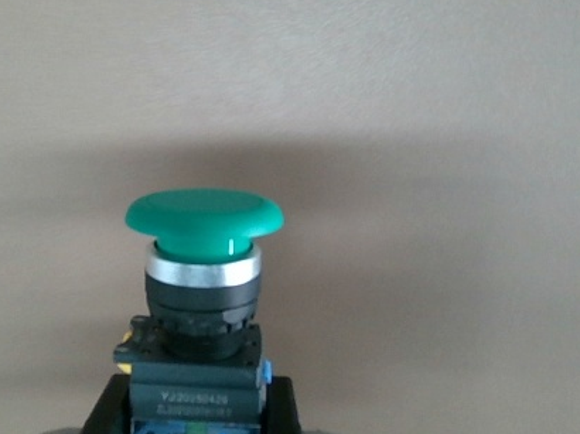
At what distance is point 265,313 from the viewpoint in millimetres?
230

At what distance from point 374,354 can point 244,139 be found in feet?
0.345

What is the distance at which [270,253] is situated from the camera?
0.226 metres

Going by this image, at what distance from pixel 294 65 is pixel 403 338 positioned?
120mm

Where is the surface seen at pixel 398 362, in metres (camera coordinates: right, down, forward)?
(0.045, 0.061, 0.236)

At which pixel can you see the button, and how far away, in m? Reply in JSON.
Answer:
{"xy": [203, 293], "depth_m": 0.131}

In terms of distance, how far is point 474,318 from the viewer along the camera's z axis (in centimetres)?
23.3

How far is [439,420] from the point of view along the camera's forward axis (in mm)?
242

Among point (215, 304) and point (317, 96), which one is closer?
point (215, 304)

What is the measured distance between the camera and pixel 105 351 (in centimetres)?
23.3

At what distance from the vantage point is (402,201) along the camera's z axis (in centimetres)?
22.3

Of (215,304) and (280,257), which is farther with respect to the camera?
(280,257)

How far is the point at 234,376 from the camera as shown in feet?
0.440

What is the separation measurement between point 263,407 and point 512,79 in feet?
0.510

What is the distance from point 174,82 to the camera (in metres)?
0.211

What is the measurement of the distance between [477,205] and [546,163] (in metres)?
0.031

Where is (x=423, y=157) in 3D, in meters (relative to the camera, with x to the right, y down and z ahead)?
(0.052, -0.023, 0.220)
